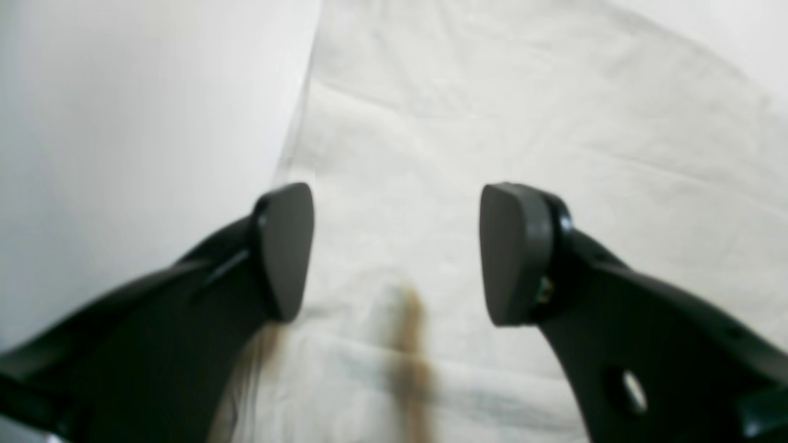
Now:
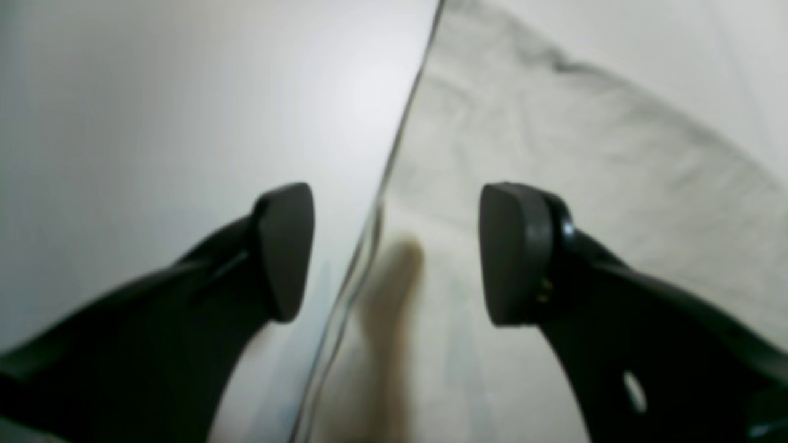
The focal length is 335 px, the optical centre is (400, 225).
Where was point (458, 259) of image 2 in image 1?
[398, 131]
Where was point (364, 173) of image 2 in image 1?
[299, 51]
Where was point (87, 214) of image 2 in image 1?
[49, 89]
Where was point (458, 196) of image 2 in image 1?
[393, 72]
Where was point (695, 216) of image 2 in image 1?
[652, 96]
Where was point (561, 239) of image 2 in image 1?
on the gripper
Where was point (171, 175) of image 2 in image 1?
[121, 54]
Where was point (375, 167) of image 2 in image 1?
[310, 45]
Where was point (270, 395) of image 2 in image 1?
hidden
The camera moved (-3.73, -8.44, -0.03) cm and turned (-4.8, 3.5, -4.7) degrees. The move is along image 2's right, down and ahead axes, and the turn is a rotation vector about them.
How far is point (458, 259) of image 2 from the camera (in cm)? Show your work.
In image 1: (398, 131)
Lens distortion: small
With the camera's turn undone = (398, 131) rotated by (4.8, -3.5, 4.7) degrees = (386, 99)
Disparity in y = 99 - 259 = -160 px
Pixels from centre = 99 - 225 = -126 px
Depth = (focal length · move down - pixels from centre · move ahead) / disparity = (335 · (-8.44) - (-126) · (-0.03)) / (-160) = (-2827.4 - 3.78) / (-160) = -2831.18 / (-160) = 17.7 cm
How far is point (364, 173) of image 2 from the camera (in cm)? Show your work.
In image 1: (299, 51)
Lens distortion: small
With the camera's turn undone = (299, 51) rotated by (4.8, -3.5, 4.7) degrees = (287, 0)
Disparity in y = 0 - 173 = -173 px
Pixels from centre = 0 - 225 = -225 px
Depth = (focal length · move down - pixels from centre · move ahead) / disparity = (335 · (-8.44) - (-225) · (-0.03)) / (-173) = (-2827.4 - 6.75) / (-173) = -2834.15 / (-173) = 16.4 cm
